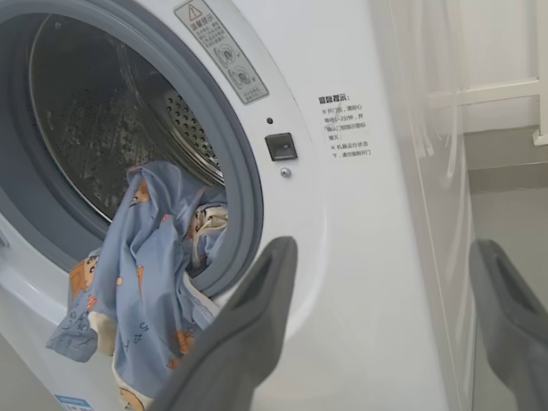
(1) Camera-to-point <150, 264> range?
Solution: approximately 479 mm
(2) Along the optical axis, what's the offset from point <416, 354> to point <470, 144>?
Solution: approximately 795 mm
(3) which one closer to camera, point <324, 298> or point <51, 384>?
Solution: point <324, 298>
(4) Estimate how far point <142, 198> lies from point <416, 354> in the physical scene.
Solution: approximately 358 mm
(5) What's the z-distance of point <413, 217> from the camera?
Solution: approximately 322 mm
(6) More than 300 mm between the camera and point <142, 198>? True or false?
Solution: true
